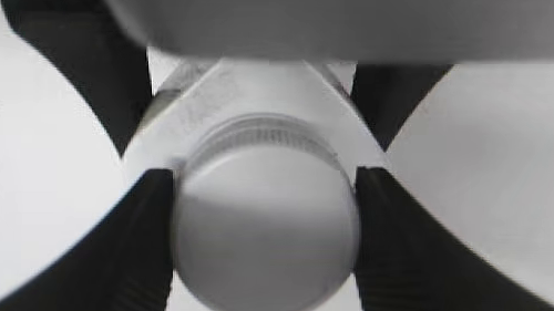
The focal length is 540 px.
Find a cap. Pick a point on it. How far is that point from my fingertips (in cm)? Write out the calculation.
Where the fingertips would meet: pixel (266, 211), depth ≈ 12.1 cm
Cap: pixel (264, 234), depth ≈ 10.7 cm
Forward = object depth − fingertip depth = 10.7 − 12.1 = -1.4 cm
Right of the fingertips ≈ 0.0 cm
Down from the fingertips ≈ 0.1 cm
Total distance = √(forward² + right² + down²) = √((-1.4)² + 0.0² + 0.1²) = 1.4 cm
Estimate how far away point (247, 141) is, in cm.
10.7
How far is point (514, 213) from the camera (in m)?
0.24
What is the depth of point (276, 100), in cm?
12.5
